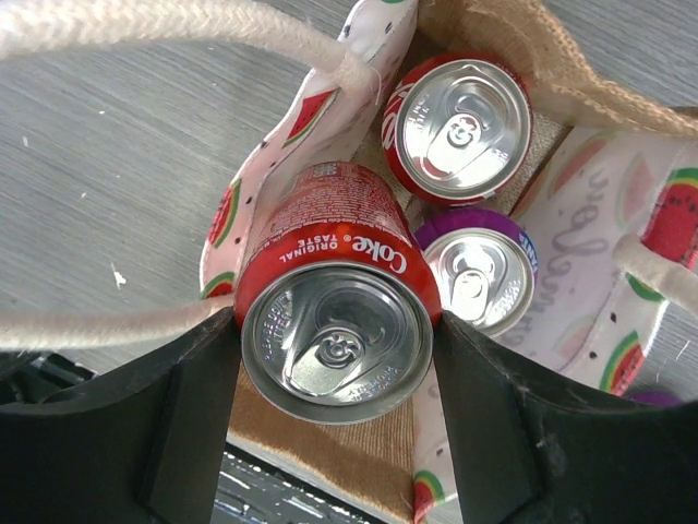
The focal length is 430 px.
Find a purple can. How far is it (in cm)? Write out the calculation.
Location: (481, 257)
Opposite edges: (462, 208), (508, 327)
Apparent span = sqrt((508 - 462)^2 + (327 - 208)^2) = 128 px
Physical span ≈ 5.9 cm
Depth = focal length * physical span / apparent span = 430 * 5.9 / 128 = 19.8 cm
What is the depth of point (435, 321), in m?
0.129
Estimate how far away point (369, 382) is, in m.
0.132
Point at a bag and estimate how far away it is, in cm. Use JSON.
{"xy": [362, 461], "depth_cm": 20.8}
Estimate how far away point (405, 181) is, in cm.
18.8
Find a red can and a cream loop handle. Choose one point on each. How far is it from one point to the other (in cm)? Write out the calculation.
Red can: pixel (456, 119), depth ≈ 17.0 cm
Cream loop handle: pixel (668, 277), depth ≈ 14.6 cm
Offset in the image plane ≈ 9.1 cm
Depth offset = 17.0 - 14.6 = 2.4 cm
Straight-line distance = sqrt(offset in the image plane^2 + depth offset^2) = sqrt(9.1^2 + 2.4^2) = 9.4 cm
